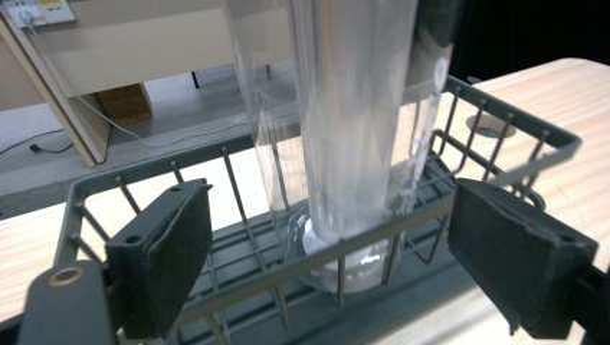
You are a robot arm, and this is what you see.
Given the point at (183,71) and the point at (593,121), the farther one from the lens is the point at (183,71).
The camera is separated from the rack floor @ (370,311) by 7.2 in.
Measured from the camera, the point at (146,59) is 49.2 in away.
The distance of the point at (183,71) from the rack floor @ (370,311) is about 54.2 in.
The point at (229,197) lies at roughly 11.6 in from the camera.
